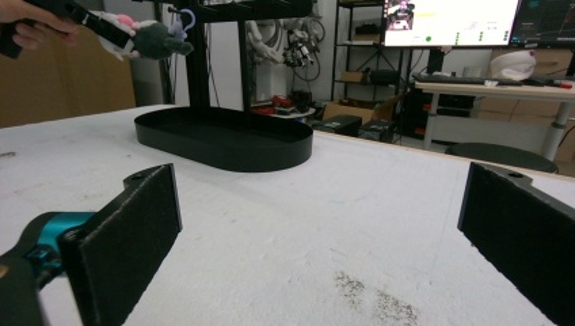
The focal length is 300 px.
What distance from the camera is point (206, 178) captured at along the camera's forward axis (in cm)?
32.3

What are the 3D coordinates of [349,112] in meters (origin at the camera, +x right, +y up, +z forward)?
(0.546, 0.445, 2.611)

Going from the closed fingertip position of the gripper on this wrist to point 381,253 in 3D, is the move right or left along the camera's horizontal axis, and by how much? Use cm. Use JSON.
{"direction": "right", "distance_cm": 5.8}

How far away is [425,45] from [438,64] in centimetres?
16.1

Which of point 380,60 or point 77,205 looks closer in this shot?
point 77,205

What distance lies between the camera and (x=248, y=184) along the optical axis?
31.2cm

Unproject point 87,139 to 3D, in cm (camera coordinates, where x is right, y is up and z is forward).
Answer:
(-30.8, 3.6, 45.0)

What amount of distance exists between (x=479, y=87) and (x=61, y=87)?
204.1 cm

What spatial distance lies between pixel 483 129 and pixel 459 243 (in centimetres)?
173.1

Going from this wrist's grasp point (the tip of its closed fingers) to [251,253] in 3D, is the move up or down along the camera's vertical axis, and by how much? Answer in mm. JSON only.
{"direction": "down", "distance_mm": 57}

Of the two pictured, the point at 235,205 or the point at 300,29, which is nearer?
the point at 235,205

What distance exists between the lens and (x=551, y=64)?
1.825 meters

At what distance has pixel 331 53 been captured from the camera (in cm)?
324.3

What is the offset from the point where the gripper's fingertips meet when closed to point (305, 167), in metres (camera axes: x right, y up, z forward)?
(0.013, 0.000, 0.242)

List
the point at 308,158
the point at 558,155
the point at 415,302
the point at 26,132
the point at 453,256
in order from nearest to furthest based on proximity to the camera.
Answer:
the point at 415,302, the point at 453,256, the point at 308,158, the point at 26,132, the point at 558,155

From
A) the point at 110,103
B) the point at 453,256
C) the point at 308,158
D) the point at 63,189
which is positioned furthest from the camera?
the point at 110,103

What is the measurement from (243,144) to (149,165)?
13.2 cm

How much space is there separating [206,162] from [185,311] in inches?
8.53

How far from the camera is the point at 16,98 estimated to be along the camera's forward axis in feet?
4.755

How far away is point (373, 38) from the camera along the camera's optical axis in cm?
288.4

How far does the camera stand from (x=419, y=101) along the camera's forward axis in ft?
8.648

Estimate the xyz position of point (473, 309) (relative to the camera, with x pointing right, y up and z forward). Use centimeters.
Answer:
(10.5, -8.2, 16.4)

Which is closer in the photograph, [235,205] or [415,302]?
[415,302]

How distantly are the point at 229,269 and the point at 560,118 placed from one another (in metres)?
1.856

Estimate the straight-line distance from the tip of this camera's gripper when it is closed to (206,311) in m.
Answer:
0.104

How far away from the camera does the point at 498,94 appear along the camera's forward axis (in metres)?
1.169

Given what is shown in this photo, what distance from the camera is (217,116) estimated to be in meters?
0.535
